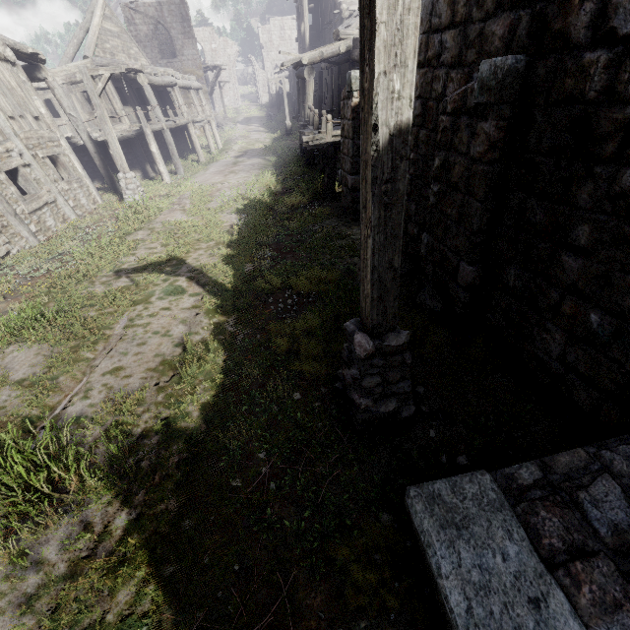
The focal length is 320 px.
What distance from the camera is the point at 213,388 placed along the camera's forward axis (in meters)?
4.20

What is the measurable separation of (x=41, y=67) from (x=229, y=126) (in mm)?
30065

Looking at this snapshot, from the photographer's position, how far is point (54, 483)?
3277 mm

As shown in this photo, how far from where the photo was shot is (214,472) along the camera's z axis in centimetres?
349

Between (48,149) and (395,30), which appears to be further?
(48,149)

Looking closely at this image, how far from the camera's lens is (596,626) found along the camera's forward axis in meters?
1.88

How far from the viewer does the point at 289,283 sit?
6605 mm

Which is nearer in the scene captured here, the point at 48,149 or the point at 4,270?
the point at 4,270

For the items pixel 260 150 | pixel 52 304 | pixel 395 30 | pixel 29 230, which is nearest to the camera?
pixel 395 30

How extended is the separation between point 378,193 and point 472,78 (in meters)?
3.10

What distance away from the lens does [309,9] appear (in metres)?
31.9

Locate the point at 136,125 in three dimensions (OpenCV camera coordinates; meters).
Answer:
(-10.16, -10.77, 17.91)

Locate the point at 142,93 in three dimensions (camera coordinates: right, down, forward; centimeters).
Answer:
(-1121, -1440, 2044)

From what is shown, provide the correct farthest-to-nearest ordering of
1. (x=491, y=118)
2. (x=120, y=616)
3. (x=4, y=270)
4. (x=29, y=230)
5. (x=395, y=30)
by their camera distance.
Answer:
(x=29, y=230)
(x=4, y=270)
(x=491, y=118)
(x=120, y=616)
(x=395, y=30)

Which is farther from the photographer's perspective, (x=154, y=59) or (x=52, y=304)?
(x=154, y=59)

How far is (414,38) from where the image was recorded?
1.94m

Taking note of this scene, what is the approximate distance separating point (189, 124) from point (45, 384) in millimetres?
23033

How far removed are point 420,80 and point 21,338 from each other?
827cm

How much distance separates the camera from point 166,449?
3.61m

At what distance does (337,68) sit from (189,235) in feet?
49.9

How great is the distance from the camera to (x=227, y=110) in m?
51.9

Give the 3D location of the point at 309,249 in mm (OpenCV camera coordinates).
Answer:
(-140, -1690, 8133)

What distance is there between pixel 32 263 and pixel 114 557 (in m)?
9.50
